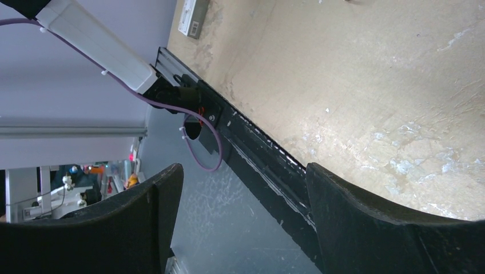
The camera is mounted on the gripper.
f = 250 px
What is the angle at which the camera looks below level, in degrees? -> 42 degrees
